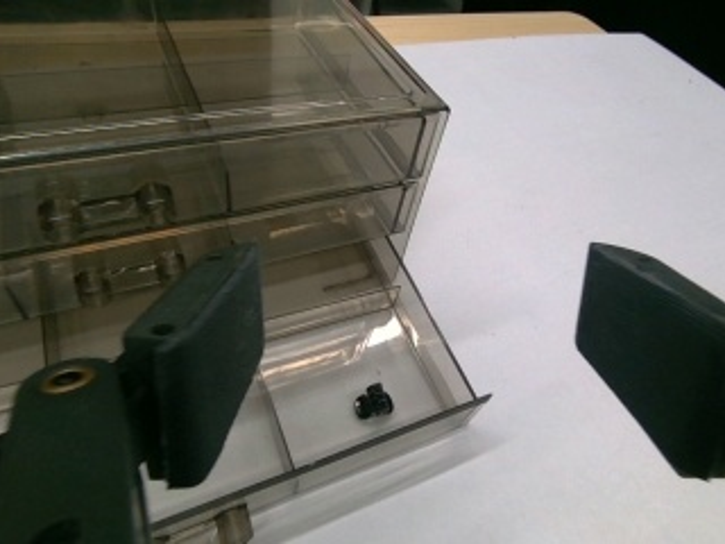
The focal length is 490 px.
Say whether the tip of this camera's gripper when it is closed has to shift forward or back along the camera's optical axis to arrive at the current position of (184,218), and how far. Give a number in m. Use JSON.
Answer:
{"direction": "forward", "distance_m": 0.057}

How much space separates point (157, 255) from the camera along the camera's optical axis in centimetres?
17.5

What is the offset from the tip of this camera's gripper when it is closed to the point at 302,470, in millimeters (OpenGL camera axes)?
(-36, -63, -52)

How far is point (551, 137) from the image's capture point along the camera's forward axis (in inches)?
14.46

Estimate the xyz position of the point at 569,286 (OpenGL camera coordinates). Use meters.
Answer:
(0.118, -0.008, -0.272)

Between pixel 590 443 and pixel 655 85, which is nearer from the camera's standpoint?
pixel 590 443

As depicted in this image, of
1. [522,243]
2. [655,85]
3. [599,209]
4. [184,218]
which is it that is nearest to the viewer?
[184,218]

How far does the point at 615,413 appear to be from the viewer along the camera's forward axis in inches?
8.86

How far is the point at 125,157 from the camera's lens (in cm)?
14.4

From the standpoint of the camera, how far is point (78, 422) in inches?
2.47

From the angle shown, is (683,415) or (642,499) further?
(642,499)

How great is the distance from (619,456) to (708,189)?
25.4 cm

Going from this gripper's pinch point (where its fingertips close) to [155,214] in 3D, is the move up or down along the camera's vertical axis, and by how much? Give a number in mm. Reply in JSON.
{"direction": "up", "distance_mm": 19}

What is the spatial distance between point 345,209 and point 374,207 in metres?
0.01

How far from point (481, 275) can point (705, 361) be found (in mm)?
197

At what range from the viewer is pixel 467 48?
1.435 feet

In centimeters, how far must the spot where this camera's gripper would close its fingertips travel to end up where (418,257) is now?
16.0

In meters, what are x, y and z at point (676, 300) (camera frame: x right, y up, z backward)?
(0.051, -0.005, -0.077)

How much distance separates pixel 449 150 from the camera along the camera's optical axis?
0.34 meters

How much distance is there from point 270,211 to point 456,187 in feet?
0.54

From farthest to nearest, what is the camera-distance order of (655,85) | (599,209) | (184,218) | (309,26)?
(655,85) → (599,209) → (309,26) → (184,218)

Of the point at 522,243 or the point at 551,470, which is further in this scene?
the point at 522,243

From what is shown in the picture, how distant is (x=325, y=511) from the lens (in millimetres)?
183

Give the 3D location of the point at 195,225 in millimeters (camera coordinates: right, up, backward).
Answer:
(-56, 16, -171)

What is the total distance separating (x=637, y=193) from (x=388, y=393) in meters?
0.25

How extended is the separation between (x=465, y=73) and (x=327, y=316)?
273 mm

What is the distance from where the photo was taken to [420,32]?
470 millimetres
